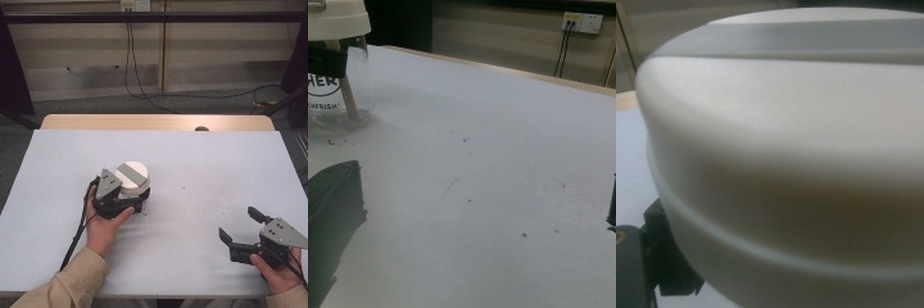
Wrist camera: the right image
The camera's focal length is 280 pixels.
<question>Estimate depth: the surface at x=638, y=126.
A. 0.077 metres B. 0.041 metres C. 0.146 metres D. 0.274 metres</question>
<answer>D. 0.274 metres</answer>
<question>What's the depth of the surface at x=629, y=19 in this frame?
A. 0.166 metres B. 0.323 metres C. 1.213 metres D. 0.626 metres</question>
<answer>C. 1.213 metres</answer>
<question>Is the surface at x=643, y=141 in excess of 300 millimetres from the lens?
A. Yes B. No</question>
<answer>B. No</answer>
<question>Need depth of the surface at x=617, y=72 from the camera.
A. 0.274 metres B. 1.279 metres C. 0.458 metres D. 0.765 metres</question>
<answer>B. 1.279 metres</answer>
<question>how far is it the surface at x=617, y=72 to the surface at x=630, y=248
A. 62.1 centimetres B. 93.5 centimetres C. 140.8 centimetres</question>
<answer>C. 140.8 centimetres</answer>
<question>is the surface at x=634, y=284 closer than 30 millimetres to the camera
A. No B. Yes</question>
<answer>A. No</answer>
